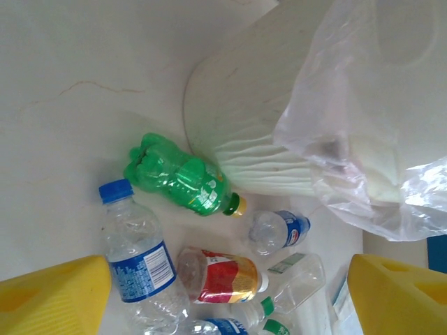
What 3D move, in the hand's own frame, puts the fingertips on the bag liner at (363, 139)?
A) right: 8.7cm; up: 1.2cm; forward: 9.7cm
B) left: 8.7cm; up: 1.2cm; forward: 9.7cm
A

